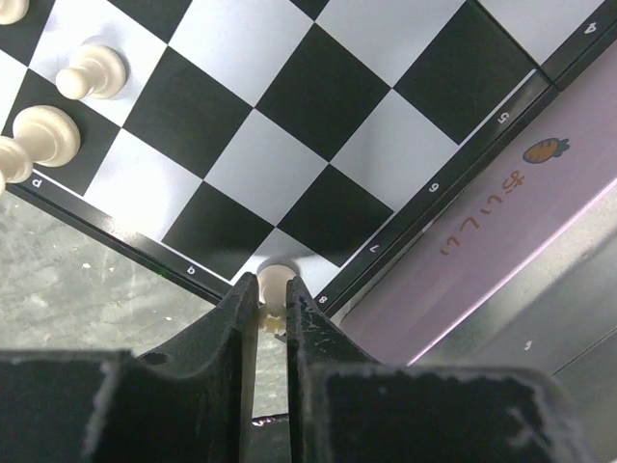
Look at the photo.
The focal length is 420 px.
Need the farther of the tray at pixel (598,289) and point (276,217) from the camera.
the tray at pixel (598,289)
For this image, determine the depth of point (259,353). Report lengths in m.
approximately 0.210 metres
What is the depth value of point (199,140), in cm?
approximately 13.9 centimetres
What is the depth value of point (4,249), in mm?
approximately 175 millimetres
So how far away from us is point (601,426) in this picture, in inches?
approximately 7.5 inches
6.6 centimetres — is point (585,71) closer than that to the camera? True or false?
false
